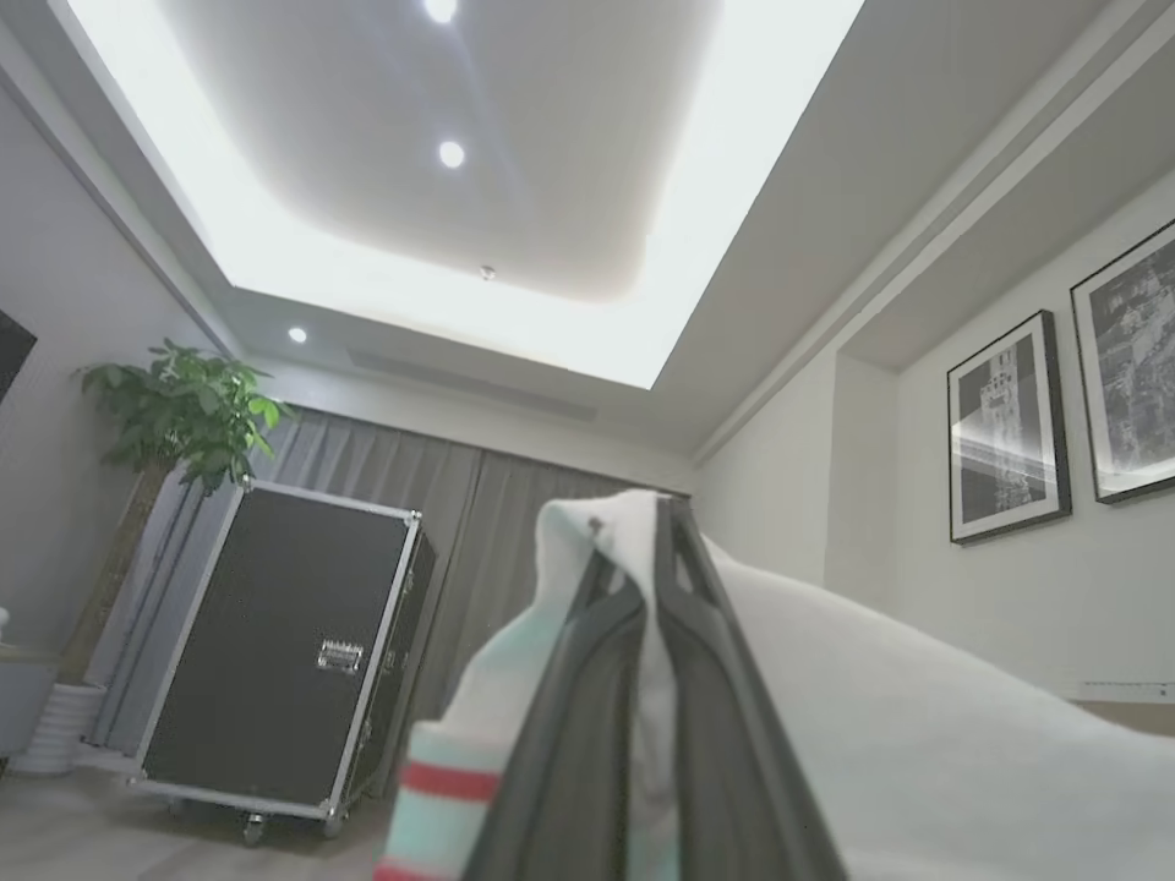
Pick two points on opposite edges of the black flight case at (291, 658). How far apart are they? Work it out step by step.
Physical size ≈ 118.2 cm
Edge pixels: (237, 808), (350, 499)
Size in the image = √((350 − 237)² + (808 − 499)²) = 329 px
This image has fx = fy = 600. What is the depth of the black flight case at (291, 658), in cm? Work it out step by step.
Depth = focal length × physical size / size in the image = 600 × 118.2 / 329 = 215.6 cm
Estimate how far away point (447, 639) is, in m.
3.439
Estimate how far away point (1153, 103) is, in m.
1.313
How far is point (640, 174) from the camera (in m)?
2.165
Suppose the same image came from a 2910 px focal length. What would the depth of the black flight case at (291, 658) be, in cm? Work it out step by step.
Depth = focal length × physical size / size in the image = 2910 × 118.2 / 329 = 1045.5 cm
